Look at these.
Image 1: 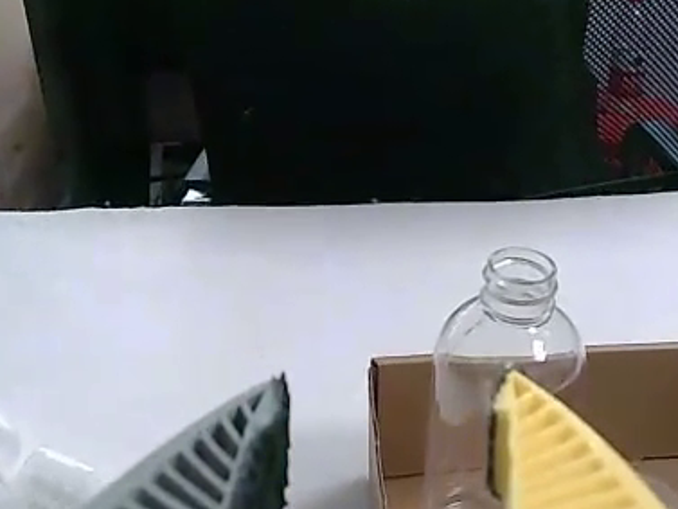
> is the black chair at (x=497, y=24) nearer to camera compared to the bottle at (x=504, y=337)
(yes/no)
No.
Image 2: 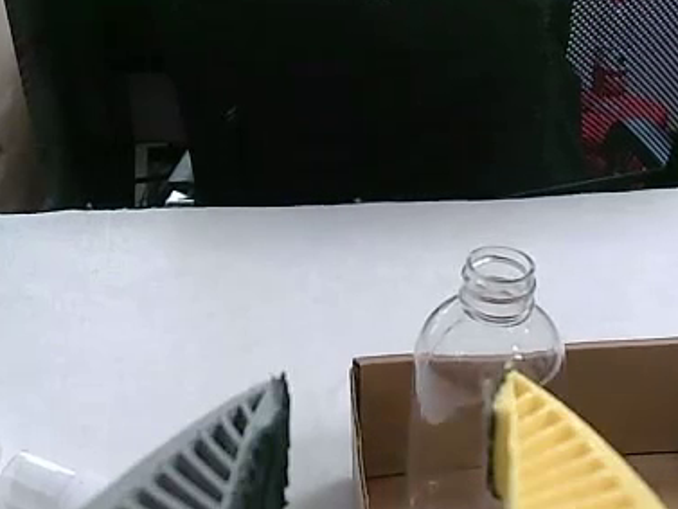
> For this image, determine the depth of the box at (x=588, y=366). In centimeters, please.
31.4 centimeters.
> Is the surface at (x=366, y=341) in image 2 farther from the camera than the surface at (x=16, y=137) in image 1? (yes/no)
No.
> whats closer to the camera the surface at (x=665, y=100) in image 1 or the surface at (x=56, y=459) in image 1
The surface at (x=56, y=459) in image 1.
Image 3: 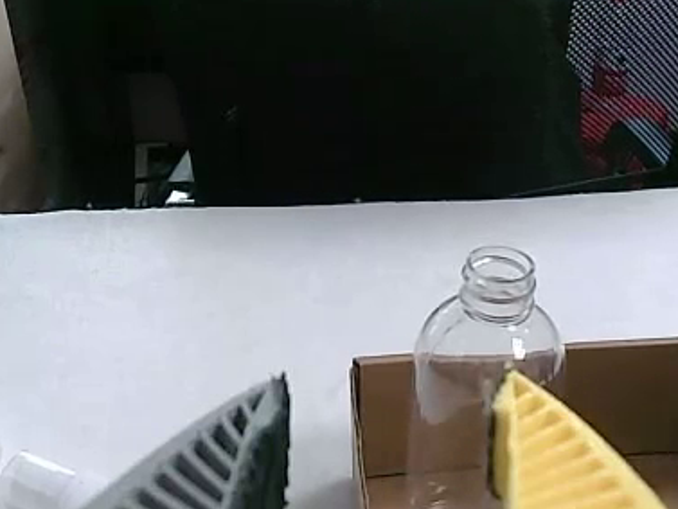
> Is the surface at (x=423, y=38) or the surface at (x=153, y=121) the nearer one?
The surface at (x=423, y=38).
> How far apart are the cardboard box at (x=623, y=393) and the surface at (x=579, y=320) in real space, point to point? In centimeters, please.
12.4 centimeters.
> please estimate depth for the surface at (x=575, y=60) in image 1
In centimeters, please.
68.8 centimeters.
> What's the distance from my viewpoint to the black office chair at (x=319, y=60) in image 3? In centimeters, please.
70.8 centimeters.
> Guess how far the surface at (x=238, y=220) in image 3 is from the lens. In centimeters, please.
56.7 centimeters.
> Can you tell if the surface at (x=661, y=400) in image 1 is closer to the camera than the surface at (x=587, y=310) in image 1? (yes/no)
Yes.
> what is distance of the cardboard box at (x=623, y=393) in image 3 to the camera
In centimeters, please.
32.1 centimeters.
